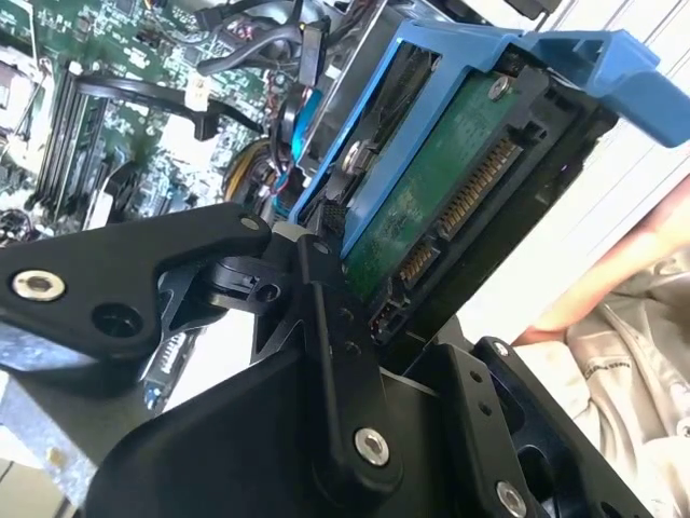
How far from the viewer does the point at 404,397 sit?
8.6cm

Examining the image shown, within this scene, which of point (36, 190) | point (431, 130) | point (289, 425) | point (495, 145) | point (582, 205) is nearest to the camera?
point (289, 425)

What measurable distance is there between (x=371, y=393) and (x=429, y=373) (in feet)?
0.111

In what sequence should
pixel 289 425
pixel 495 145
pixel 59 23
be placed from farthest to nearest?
pixel 59 23 > pixel 495 145 > pixel 289 425

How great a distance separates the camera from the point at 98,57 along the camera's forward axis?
0.352 metres

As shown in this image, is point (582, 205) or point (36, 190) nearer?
point (36, 190)

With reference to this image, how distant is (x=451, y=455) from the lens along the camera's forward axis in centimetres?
7.8

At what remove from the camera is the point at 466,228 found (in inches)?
3.76

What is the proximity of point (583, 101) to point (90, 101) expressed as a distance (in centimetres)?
38.3

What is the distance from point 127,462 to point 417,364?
74 millimetres

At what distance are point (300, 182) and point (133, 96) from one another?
0.128 m

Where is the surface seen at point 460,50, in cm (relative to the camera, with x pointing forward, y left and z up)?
(11.2, -3.1, 5.5)

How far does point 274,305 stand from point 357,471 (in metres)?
0.055

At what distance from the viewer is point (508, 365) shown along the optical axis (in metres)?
0.109

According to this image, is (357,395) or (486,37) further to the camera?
(486,37)

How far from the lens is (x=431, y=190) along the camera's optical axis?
10.6 centimetres

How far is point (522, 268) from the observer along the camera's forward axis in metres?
0.494

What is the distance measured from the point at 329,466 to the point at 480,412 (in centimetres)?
3.7

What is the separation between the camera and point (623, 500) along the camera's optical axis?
0.270 feet

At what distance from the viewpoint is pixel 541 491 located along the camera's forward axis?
0.298ft

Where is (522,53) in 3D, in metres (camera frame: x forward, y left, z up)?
(0.095, -0.040, 0.046)

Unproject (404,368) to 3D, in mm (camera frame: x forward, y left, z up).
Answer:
(113, -16, -29)

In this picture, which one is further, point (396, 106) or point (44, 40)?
point (44, 40)
